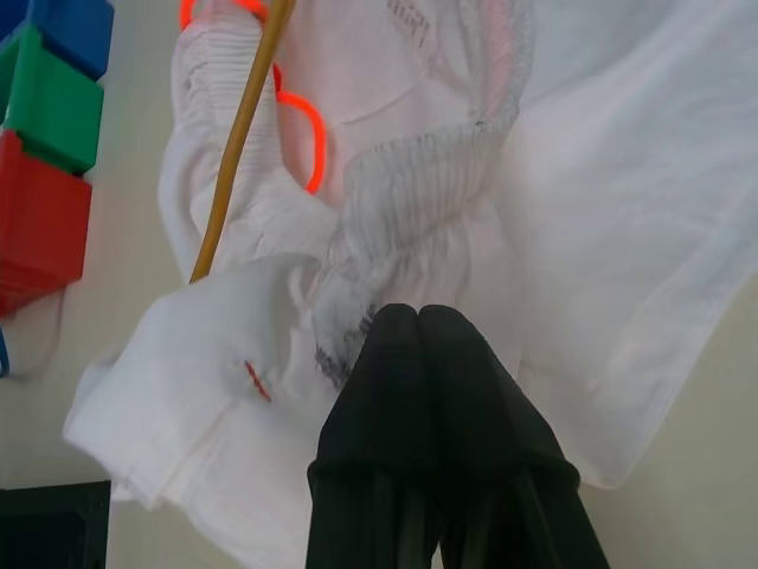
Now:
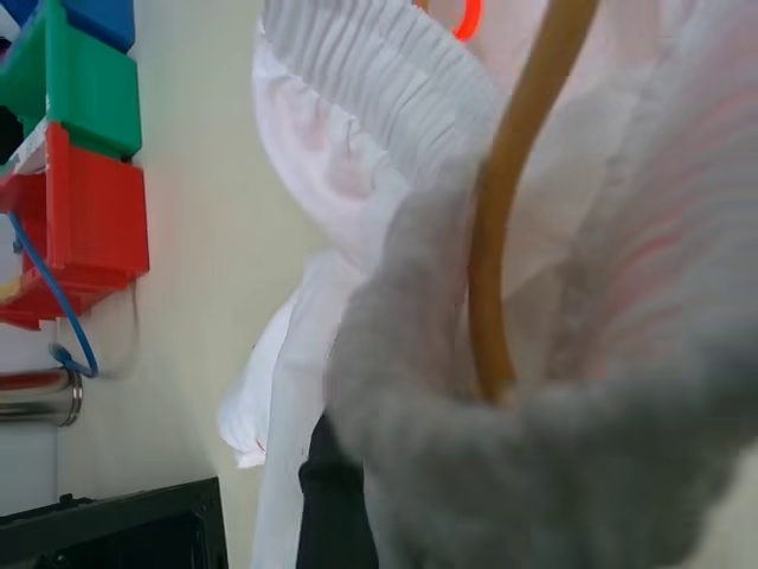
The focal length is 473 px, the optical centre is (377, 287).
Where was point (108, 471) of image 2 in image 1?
out of view
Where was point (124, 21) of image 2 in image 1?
[99, 54]
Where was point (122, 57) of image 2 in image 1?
[91, 84]
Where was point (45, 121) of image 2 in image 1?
[2, 128]
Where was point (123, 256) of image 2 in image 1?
[57, 263]
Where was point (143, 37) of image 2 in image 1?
[115, 70]
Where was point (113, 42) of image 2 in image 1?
[84, 69]
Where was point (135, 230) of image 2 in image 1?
[73, 240]
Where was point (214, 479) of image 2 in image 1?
[106, 483]
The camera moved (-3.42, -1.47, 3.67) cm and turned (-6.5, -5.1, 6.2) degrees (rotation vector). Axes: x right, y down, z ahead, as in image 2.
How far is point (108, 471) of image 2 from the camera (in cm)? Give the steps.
Match in image 1: out of view, so can't triangulate
Depth ≈ 39.9 cm
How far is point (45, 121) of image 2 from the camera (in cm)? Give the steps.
Match in image 1: (2, 128)
Lens distortion: small
Without the rotation = (2, 128) rotated by (6.5, 5.1, -6.2) degrees = (36, 118)
Shift in x = 36 - 45 = -9 px, too small to triangulate
Depth ≈ 37.3 cm
